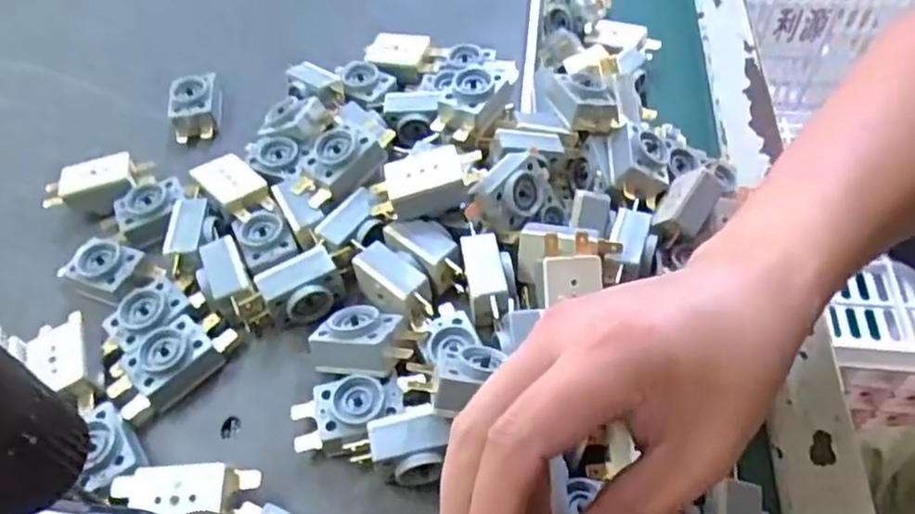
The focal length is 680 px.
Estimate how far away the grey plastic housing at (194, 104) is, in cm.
43.2
